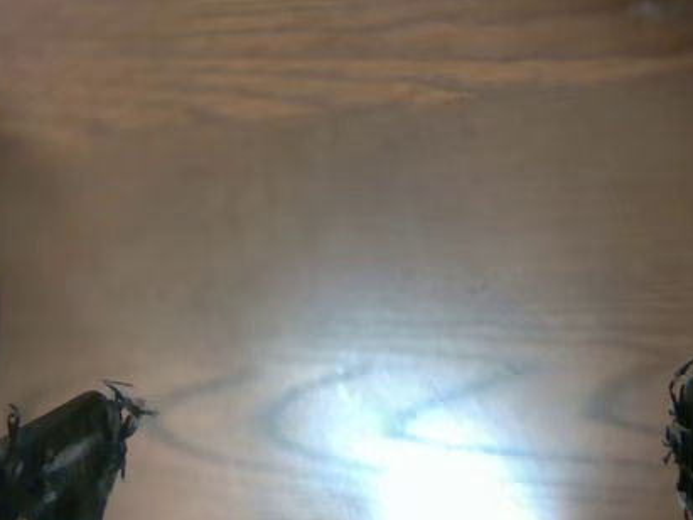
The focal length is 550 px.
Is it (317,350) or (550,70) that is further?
(317,350)

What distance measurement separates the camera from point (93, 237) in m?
0.430

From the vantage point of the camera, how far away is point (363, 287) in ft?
1.259

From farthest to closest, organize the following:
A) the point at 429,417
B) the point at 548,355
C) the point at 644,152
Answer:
1. the point at 429,417
2. the point at 548,355
3. the point at 644,152

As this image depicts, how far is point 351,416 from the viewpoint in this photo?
39.5 cm

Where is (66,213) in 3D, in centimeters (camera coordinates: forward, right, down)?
(43.3, -21.4, -3.6)

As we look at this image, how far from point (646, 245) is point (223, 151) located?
295mm

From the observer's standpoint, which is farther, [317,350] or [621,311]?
[317,350]

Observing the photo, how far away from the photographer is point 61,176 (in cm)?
43.1

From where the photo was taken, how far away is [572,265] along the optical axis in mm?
349

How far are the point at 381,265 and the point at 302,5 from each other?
0.615ft

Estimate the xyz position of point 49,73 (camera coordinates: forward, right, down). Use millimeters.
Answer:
(425, -224, -142)

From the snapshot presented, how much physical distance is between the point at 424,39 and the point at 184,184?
199 mm

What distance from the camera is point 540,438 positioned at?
14.35 inches

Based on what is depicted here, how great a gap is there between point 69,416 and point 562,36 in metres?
0.351

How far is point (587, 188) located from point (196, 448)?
1.113 feet

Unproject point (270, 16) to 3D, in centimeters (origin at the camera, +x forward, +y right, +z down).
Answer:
(38.1, -5.2, -17.0)

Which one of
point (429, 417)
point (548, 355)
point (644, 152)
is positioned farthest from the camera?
point (429, 417)

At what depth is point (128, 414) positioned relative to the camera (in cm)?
43.8

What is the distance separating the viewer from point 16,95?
43.4 centimetres

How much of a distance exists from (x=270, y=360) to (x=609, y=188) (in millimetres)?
262

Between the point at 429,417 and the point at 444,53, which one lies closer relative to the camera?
the point at 444,53

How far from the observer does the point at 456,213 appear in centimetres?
36.4
